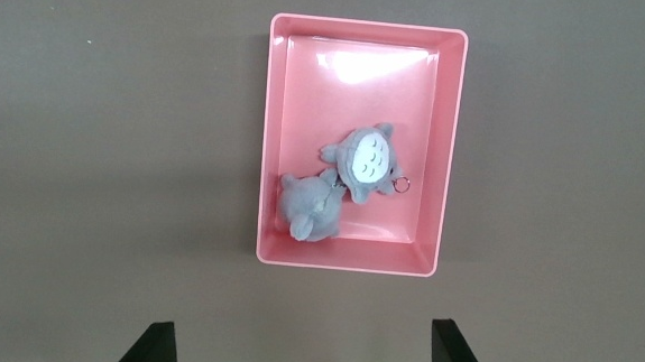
The gap from the gripper tips to the grey plush toy seen at (311,201) is around 44.3cm.
